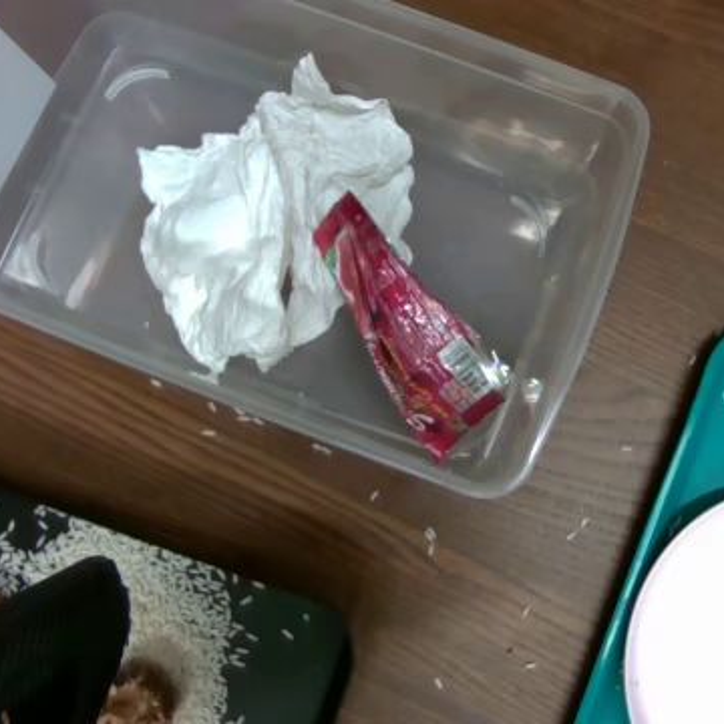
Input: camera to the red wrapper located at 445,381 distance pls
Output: The camera is separated from the red wrapper located at 445,381 by 34.3 centimeters.
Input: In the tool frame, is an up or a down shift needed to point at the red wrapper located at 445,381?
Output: In the gripper frame, pointing straight at the red wrapper located at 445,381 requires the gripper to move down.
